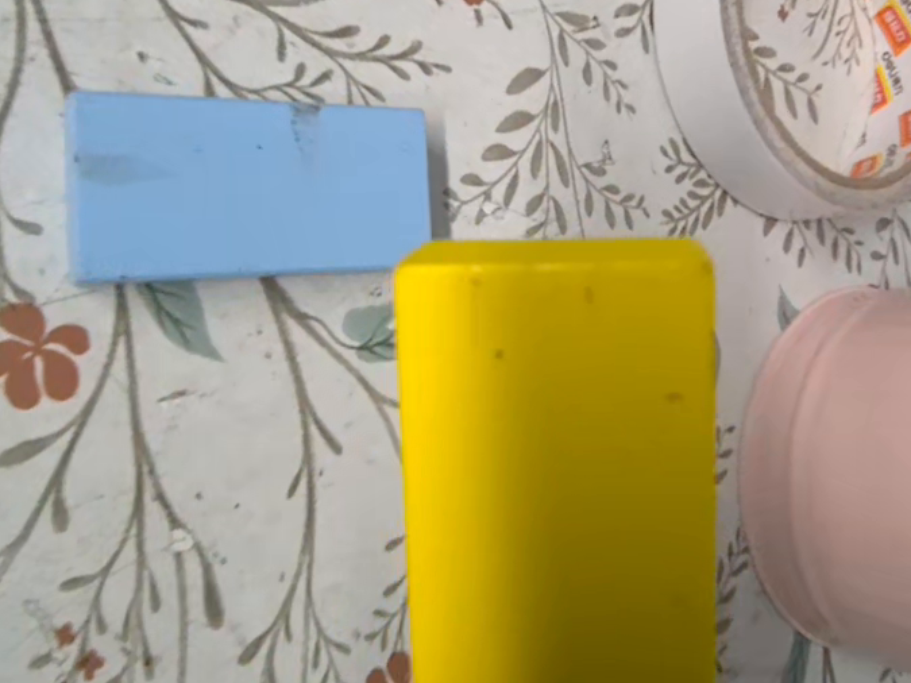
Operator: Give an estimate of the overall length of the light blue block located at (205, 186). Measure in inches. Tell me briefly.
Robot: About 2.4 inches, I think.
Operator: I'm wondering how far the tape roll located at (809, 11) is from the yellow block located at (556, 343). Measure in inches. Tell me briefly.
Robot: Around 7.8 inches, point to point.
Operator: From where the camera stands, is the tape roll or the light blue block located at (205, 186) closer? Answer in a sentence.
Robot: The light blue block is in front.
